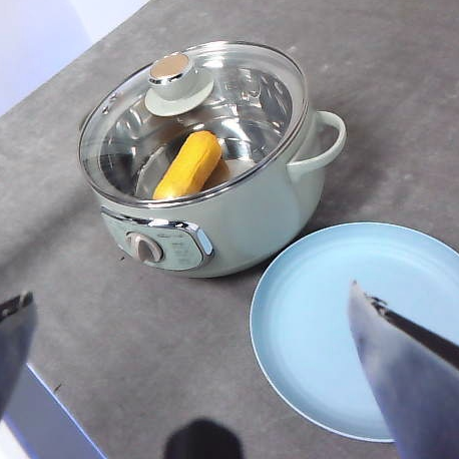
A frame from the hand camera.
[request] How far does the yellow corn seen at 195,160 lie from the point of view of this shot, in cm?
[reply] 49.3cm.
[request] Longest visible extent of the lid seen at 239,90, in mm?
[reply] Around 237mm, longest side.
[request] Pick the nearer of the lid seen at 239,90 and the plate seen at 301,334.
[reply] The plate is nearer.
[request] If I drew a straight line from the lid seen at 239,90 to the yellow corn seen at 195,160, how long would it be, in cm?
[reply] Approximately 10.2cm.
